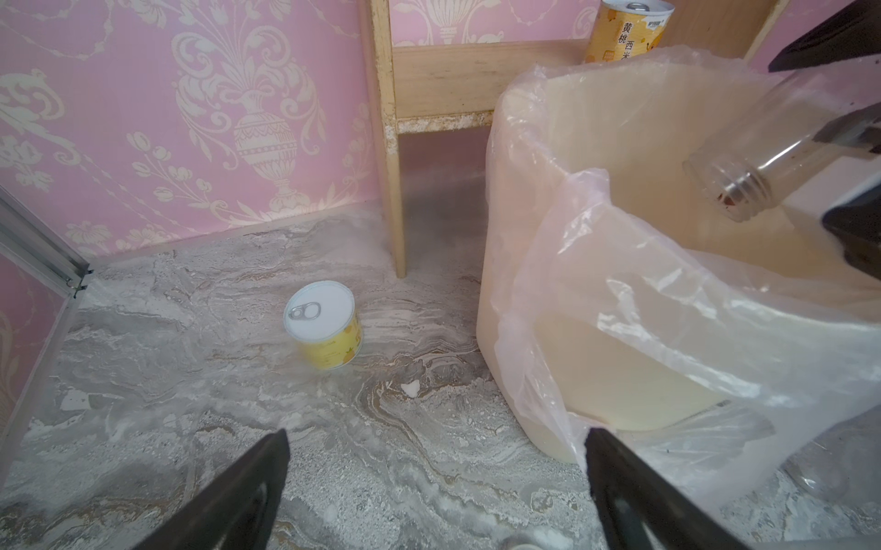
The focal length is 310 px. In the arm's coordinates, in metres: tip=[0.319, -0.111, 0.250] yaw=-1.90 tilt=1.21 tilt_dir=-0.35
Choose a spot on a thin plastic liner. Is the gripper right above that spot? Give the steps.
Thin plastic liner: at (644, 266)
Spot straight below the gripper: (425, 526)
Offset right in the picture ≈ 0.072 m
Offset up in the picture ≈ 0.048 m
Picture right, in the arm's axes = (cos(yaw), sin(yaw)) = (cos(-1.90), sin(-1.90)) = (-0.323, -0.946)
Picture up, in the arm's axes = (-sin(yaw), cos(yaw)) = (0.946, -0.323)
Move = offset right * picture right + offset up * picture up = 0.072 * (-0.323, -0.946) + 0.048 * (0.946, -0.323) = (0.022, -0.084) m
Target = tip + move = (0.319, -0.111) + (0.022, -0.084) = (0.341, -0.195) m
Distance to move = sqrt(0.022^2 + (-0.084)^2) = 0.087 m
Lined up (within 0.02 m)? 0.087 >= 0.02, so no
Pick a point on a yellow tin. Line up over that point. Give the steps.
Yellow tin: at (324, 326)
Spot straight below the gripper: (425, 526)
Offset right in the picture ≈ -0.111 m
Offset up in the picture ≈ 0.152 m
Picture right, in the arm's axes = (cos(yaw), sin(yaw)) = (cos(-1.90), sin(-1.90)) = (-0.323, -0.946)
Picture up, in the arm's axes = (-sin(yaw), cos(yaw)) = (0.946, -0.323)
Move = offset right * picture right + offset up * picture up = -0.111 * (-0.323, -0.946) + 0.152 * (0.946, -0.323) = (0.180, 0.056) m
Target = tip + move = (0.319, -0.111) + (0.180, 0.056) = (0.499, -0.055) m
Distance to move = sqrt(0.180^2 + 0.056^2) = 0.189 m
Lined up to begin with (within 0.02 m)? 0.189 >= 0.02, so no
